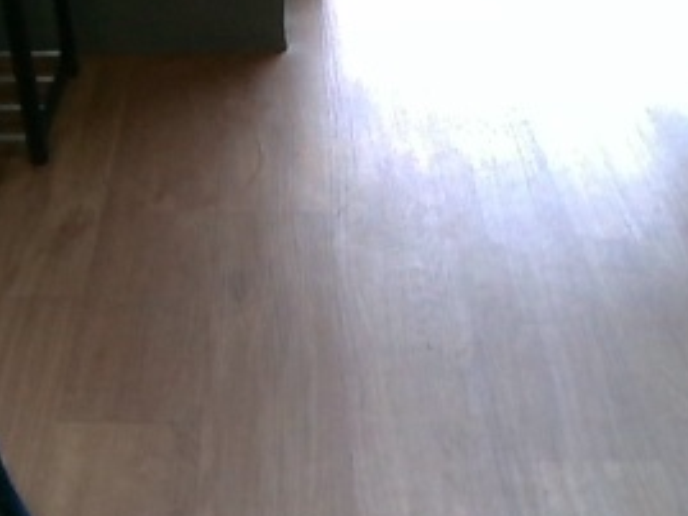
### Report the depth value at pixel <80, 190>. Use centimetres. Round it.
102 cm

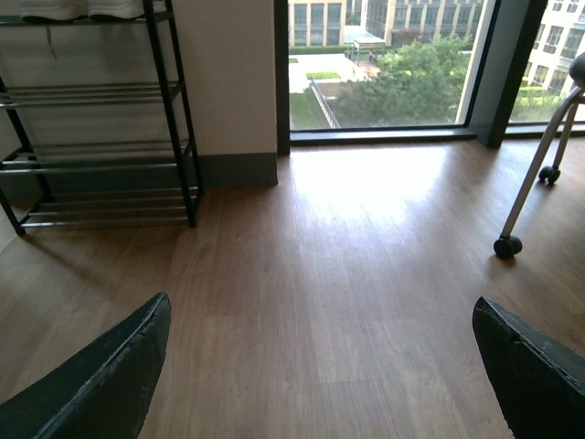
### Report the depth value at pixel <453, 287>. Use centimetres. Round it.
84 cm

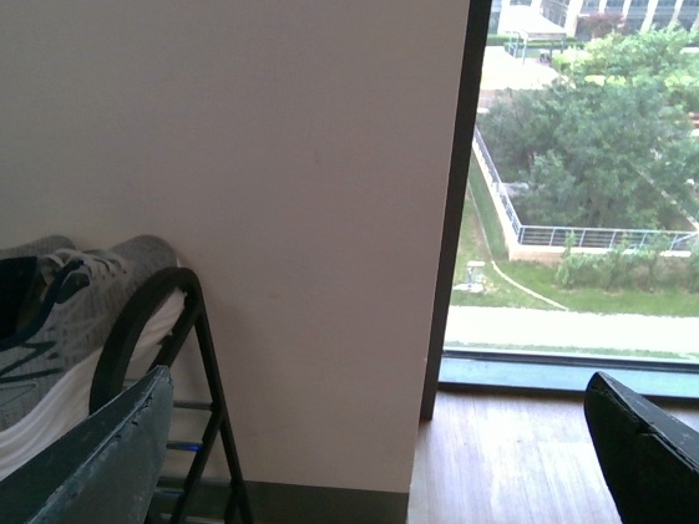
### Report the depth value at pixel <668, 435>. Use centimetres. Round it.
8 cm

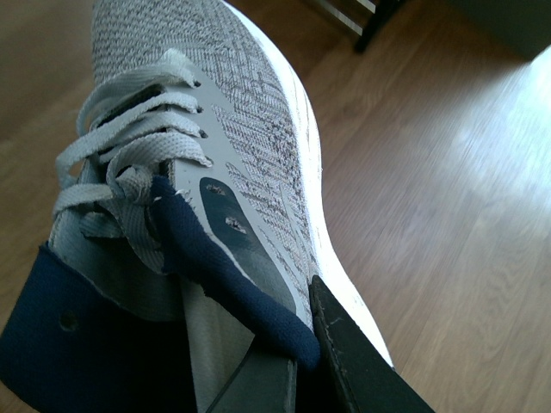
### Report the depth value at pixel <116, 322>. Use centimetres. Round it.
10 cm

